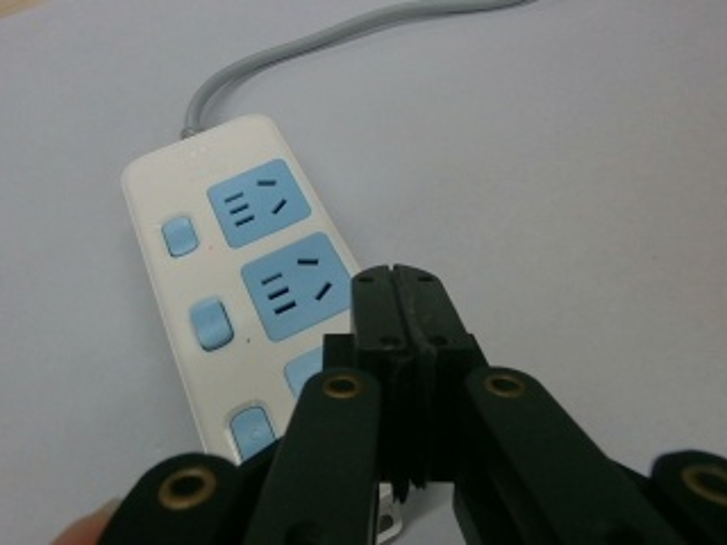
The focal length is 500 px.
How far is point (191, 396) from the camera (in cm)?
15.9
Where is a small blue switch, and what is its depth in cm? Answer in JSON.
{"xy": [210, 319], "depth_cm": 17.1}
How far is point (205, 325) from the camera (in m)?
0.169
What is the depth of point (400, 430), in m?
0.075
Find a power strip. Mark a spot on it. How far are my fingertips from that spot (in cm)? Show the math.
Where the fingertips would meet: pixel (394, 305), depth ≈ 11.4 cm
Power strip: pixel (251, 262), depth ≈ 18.2 cm
Forward = object depth − fingertip depth = 18.2 − 11.4 = 6.8 cm
Right of the fingertips ≈ -4.7 cm
Down from the fingertips ≈ -1.1 cm
Total distance = √(forward² + right² + down²) = √(6.8² + (-4.7)² + (-1.1)²) = 8.3 cm
